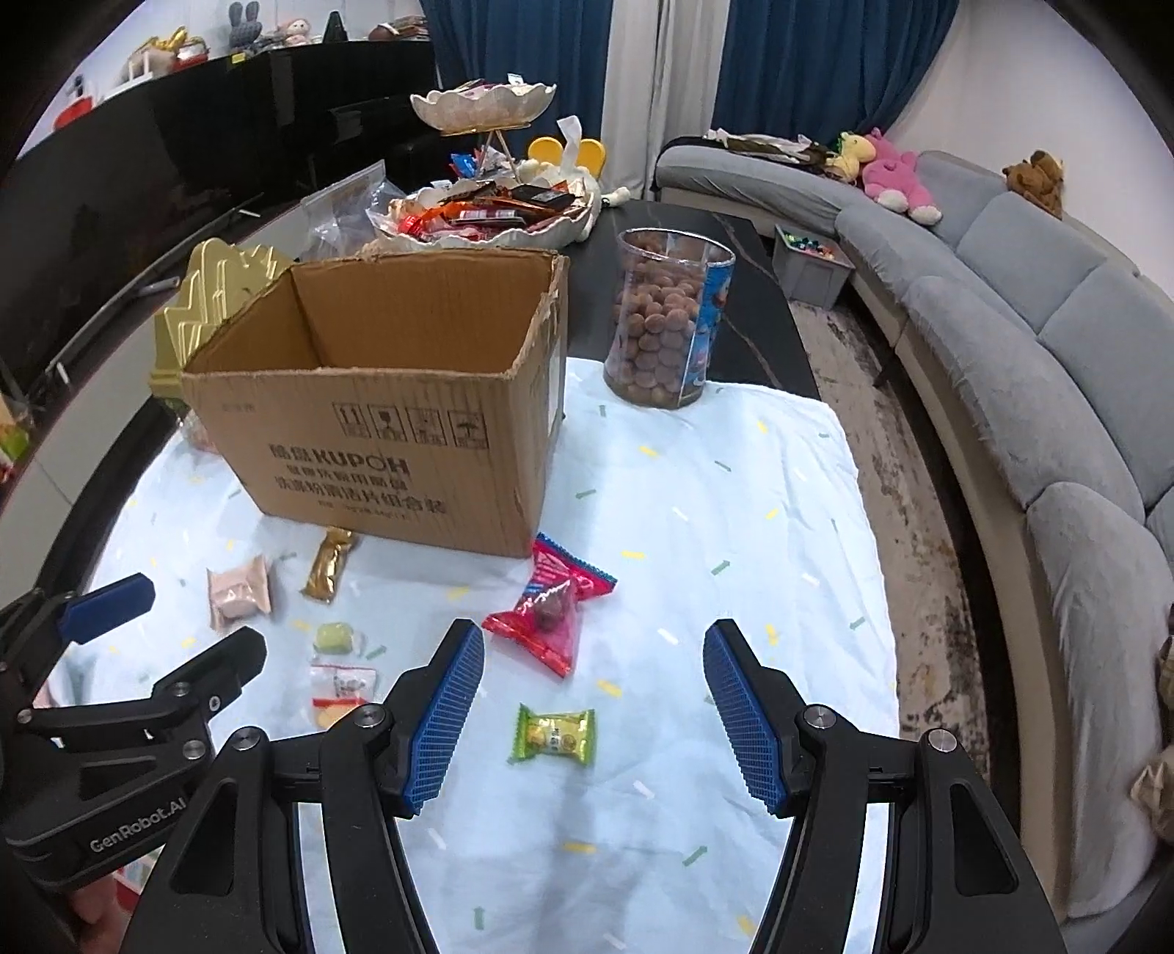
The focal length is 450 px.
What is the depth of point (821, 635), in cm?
27.1
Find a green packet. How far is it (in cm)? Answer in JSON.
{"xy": [569, 733], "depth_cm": 22.3}
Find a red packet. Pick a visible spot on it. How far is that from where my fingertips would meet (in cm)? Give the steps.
Where the fingertips would meet: at (597, 630), depth ≈ 12.9 cm
Red packet: at (544, 621), depth ≈ 25.1 cm
Forward = object depth - fingertip depth = 25.1 - 12.9 = 12.2 cm
Right of the fingertips ≈ -2.9 cm
Down from the fingertips ≈ 2.9 cm
Distance = sqrt(forward^2 + right^2 + down^2) = sqrt(12.2^2 + (-2.9)^2 + 2.9^2) = 12.9 cm
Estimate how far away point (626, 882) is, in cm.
17.9
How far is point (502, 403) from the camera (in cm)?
19.0
